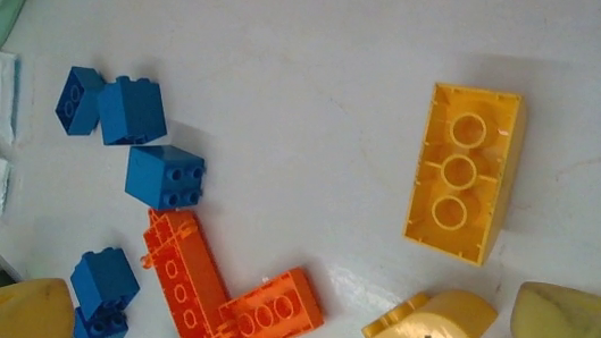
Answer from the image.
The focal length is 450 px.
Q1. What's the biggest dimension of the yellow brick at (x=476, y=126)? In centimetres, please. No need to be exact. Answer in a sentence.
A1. I'd put the yellow brick at (x=476, y=126) at 6 cm.

